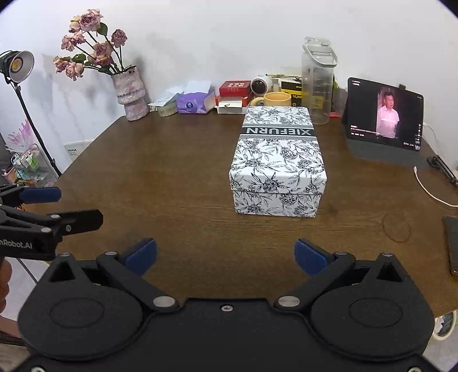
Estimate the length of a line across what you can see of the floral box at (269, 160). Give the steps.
Real span ≈ 15.8 cm
Opposite edges: (232, 160), (323, 162)
Span in the image = √((323 − 232)² + (162 − 160)²) = 91 px
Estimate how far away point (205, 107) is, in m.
0.752
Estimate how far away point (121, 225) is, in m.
0.431
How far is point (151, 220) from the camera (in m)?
0.431
